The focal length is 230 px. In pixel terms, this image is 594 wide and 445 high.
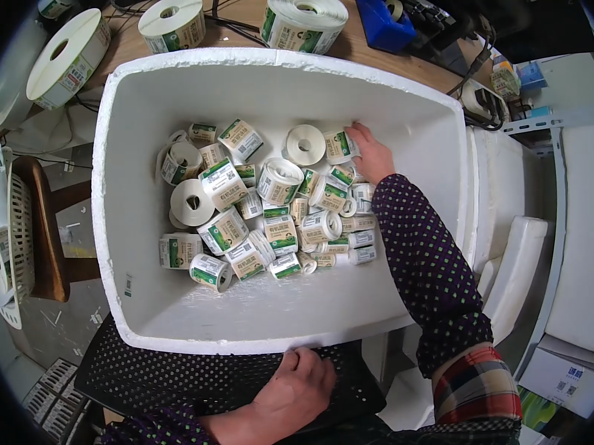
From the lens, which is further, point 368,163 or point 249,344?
point 368,163

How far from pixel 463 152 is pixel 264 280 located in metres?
0.475

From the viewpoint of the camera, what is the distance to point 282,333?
289 millimetres

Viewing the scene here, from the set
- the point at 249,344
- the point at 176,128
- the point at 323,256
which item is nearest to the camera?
the point at 249,344

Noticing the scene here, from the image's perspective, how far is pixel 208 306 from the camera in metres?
0.348

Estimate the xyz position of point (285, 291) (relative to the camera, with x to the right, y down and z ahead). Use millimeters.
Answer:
(-23, 133, 430)

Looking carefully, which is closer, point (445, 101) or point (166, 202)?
point (445, 101)

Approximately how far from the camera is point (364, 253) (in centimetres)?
56.7

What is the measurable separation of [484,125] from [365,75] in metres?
0.276

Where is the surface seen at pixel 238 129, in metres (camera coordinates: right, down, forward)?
(-0.120, -0.186, 0.421)

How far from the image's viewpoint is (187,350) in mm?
251

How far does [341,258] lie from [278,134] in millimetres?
363

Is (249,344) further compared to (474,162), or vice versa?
(474,162)

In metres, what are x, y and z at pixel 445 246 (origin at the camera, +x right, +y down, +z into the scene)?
(0.202, 0.034, 0.262)

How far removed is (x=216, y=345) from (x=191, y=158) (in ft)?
1.160

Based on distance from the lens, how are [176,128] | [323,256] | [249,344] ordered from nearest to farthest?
1. [249,344]
2. [176,128]
3. [323,256]

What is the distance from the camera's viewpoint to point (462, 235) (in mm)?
334

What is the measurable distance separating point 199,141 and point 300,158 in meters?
0.234

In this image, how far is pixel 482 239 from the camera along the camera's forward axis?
1.124 feet

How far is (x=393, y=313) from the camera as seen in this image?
12.78 inches

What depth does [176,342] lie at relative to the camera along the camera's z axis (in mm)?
246

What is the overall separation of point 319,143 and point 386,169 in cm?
16.0

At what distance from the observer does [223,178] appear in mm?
382
